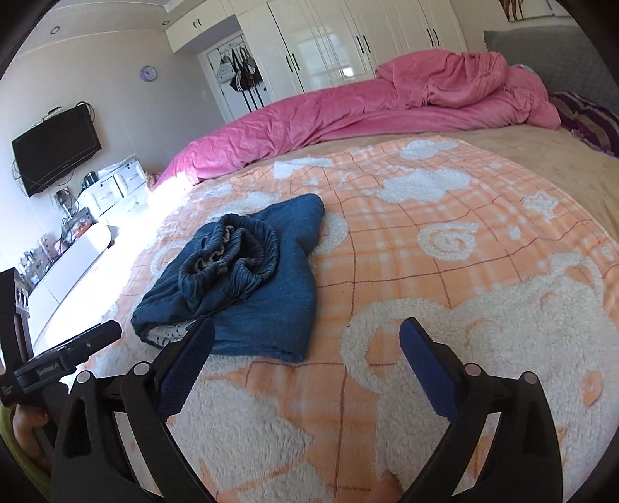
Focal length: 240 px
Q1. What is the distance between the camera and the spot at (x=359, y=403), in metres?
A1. The spot at (x=359, y=403) sits about 0.115 m away.

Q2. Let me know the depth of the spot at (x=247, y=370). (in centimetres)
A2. Estimated at 16.3 cm.

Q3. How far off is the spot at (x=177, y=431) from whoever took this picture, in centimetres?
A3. Approximately 12.6 cm.

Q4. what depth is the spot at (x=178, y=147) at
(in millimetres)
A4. It's about 2063 mm away.

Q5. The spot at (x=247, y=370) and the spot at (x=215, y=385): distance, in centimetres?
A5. It's about 3.1 cm.

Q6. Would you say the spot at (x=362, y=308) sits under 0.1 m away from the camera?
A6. no

